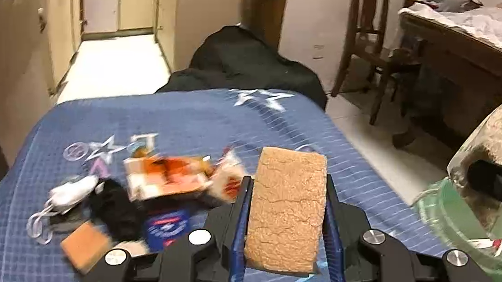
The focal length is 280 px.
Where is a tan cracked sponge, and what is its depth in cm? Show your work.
Pixel: (286, 207)
Edge pixels: (250, 206), (324, 217)
Apparent size = sqrt((324 - 250)^2 + (217 - 206)^2) = 75 px
Physical size: about 2.7 cm
Depth = focal length * physical size / apparent size = 280 * 2.7 / 75 = 10.1 cm
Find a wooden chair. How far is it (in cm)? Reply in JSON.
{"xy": [370, 47], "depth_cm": 185.2}
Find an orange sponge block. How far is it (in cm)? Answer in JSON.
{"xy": [83, 246], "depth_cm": 21.1}
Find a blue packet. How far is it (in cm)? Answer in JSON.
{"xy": [168, 228], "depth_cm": 26.3}
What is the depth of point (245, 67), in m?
1.371
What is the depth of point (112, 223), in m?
0.250
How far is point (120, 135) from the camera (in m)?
0.422
